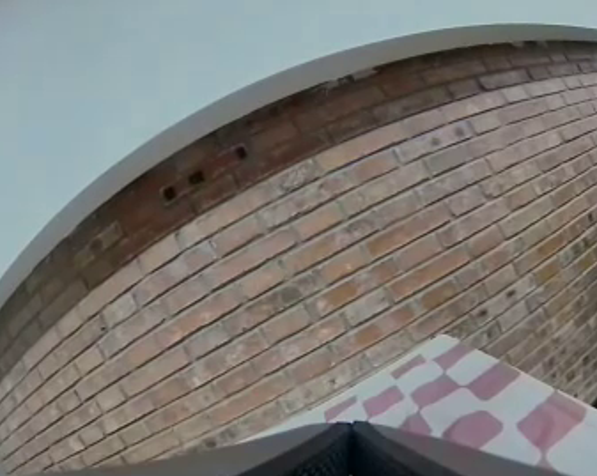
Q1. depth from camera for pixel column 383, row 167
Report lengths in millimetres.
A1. 634 millimetres

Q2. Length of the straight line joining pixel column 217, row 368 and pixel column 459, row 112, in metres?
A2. 0.922 metres

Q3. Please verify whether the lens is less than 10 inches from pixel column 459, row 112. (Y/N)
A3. N

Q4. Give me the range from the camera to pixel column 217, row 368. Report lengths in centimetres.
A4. 60.2 centimetres

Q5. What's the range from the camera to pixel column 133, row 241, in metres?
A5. 0.650 metres

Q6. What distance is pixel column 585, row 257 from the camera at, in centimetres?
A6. 56.9 centimetres

